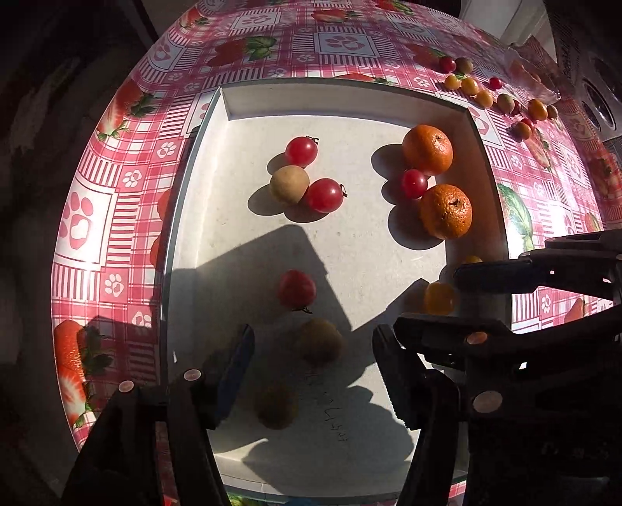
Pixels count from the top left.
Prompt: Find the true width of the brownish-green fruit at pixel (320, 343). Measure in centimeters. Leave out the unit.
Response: 2.4

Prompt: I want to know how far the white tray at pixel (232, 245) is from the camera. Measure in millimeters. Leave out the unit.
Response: 154

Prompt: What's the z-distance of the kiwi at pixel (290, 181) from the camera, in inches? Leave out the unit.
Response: 5.4

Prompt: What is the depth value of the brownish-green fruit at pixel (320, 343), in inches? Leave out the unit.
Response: 4.8

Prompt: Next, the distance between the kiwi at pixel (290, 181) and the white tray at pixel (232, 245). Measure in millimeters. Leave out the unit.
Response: 57

